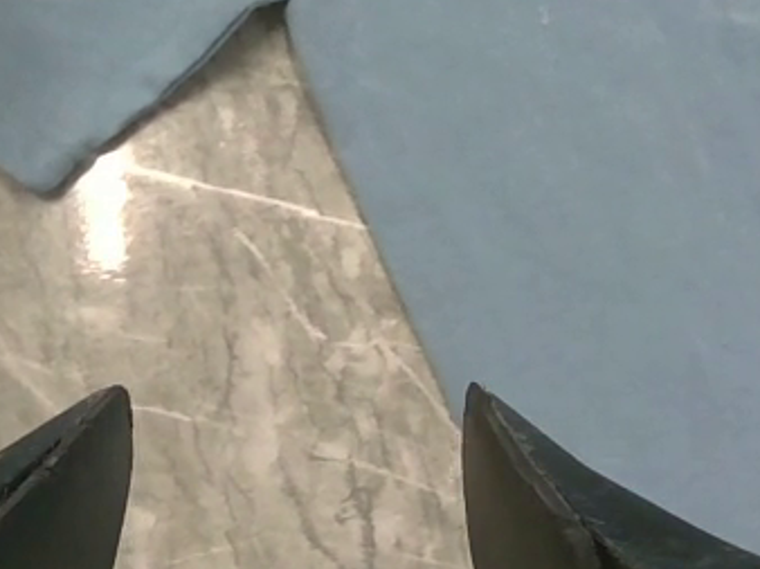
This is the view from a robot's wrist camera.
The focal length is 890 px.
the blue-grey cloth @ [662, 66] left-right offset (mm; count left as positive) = -116
